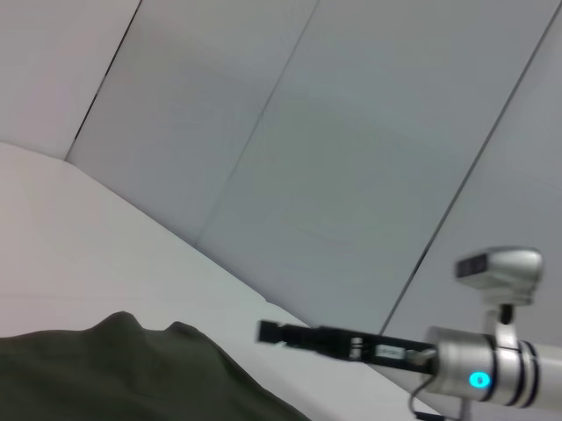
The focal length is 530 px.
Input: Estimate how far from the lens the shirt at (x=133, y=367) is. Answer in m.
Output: 0.450 meters, roughly.
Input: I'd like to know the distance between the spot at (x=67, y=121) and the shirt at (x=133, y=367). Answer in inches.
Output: About 32.8 inches, straight-line.
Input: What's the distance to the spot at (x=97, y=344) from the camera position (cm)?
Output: About 46.0 centimeters from the camera.
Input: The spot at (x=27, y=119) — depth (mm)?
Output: 1078 millimeters, roughly.
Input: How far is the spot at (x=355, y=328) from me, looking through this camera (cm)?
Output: Roughly 86.2 centimeters.
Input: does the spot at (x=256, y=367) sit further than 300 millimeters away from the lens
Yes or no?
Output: Yes
